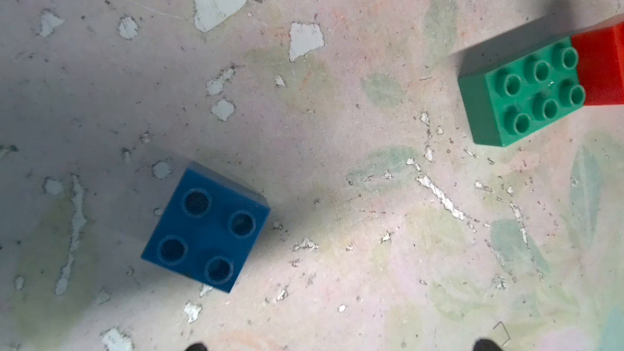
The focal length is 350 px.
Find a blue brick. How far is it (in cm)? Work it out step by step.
Location: (214, 217)
Opposite edges: (165, 208), (250, 251)
Size in the image = √((250 − 165)² + (251 − 208)²) = 95 px
Real size ≈ 3.1 cm
Depth = focal length × real size ÷ size in the image = 350 × 3.1 ÷ 95 = 11.4 cm
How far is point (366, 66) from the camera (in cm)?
14.8
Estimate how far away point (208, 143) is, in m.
0.13
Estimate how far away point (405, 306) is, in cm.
16.6
